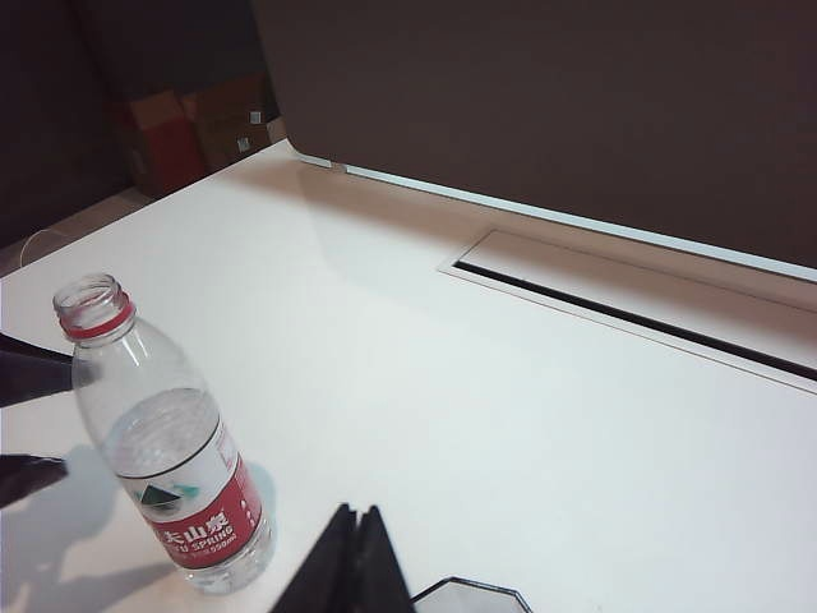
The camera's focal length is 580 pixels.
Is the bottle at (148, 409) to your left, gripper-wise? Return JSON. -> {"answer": true}
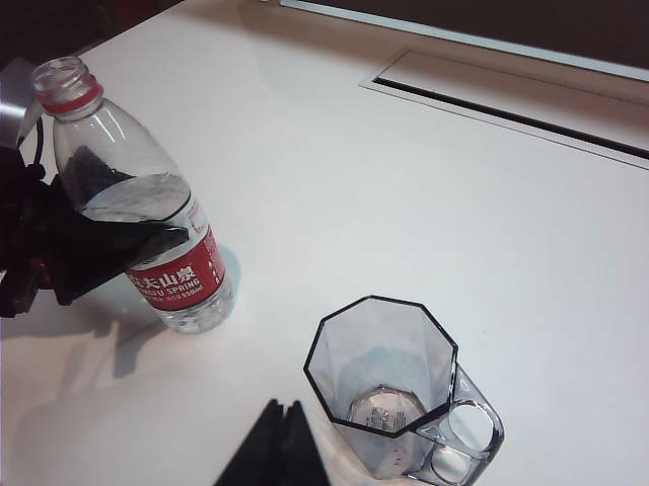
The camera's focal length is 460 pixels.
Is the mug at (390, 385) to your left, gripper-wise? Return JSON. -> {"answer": false}
